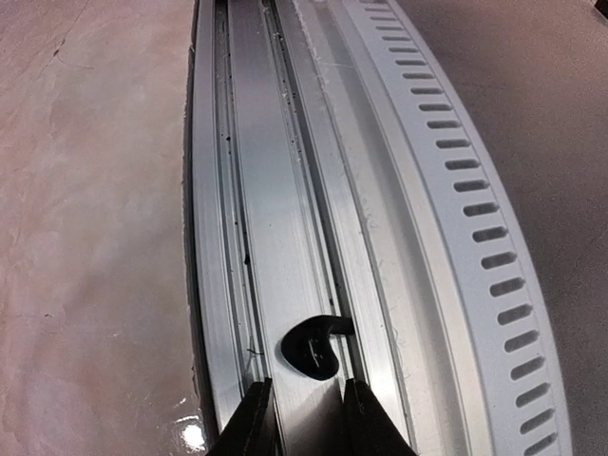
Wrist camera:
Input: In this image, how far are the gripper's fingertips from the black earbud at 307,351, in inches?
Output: It measures 0.5 in.
